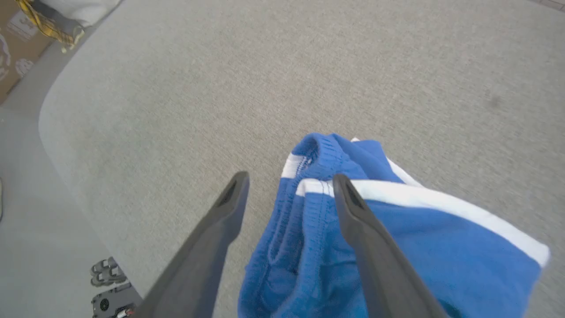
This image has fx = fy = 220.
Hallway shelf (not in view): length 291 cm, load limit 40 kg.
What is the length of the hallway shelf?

The hallway shelf is 291 cm long.

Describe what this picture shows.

Two dark gripper fingers reach over a crumpled piece of blue fabric with white trim on a grey-beige surface, with part of a cardboard box in the top left corner.

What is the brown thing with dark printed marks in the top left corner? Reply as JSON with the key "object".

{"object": "cardboard box"}

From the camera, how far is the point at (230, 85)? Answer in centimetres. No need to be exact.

23

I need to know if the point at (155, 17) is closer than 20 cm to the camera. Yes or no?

No.

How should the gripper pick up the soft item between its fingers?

Pinch a fold, then lift gently.

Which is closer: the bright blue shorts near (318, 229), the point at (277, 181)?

bright blue shorts near (318, 229)

